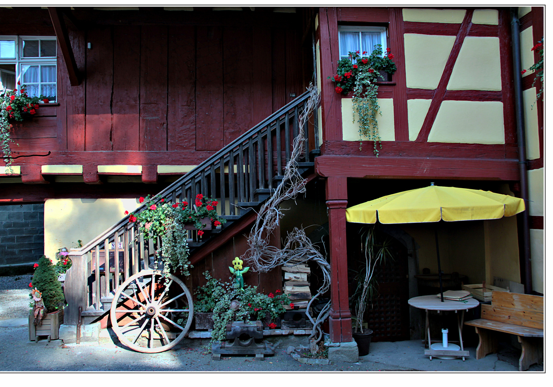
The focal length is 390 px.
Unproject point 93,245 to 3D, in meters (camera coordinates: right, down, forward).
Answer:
(-2.35, 0.67, 4.94)

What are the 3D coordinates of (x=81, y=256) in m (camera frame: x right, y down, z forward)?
(-2.48, 0.80, 4.89)

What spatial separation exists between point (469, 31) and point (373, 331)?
14.8ft

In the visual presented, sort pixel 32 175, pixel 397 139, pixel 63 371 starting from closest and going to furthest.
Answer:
pixel 63 371 < pixel 397 139 < pixel 32 175

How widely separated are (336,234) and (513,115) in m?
2.85

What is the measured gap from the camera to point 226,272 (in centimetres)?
532

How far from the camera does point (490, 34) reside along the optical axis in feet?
16.9

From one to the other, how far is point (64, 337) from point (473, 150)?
229 inches

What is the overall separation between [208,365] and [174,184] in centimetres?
227

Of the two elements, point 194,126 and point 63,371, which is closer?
point 63,371

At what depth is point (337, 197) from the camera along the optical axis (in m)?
4.82

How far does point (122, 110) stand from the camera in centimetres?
642

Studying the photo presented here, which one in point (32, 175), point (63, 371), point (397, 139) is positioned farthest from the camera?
point (32, 175)

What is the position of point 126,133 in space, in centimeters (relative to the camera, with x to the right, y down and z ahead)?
(-249, -99, 639)

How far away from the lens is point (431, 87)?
5066mm

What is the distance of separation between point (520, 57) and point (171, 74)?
5148 mm

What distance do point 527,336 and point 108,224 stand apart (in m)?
6.08

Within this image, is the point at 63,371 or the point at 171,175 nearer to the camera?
the point at 63,371

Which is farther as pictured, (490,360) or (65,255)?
(65,255)

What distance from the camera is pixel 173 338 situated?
5215 millimetres

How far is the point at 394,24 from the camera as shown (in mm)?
5087

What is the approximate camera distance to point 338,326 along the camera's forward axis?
476 centimetres

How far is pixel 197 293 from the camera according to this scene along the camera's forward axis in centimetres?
524
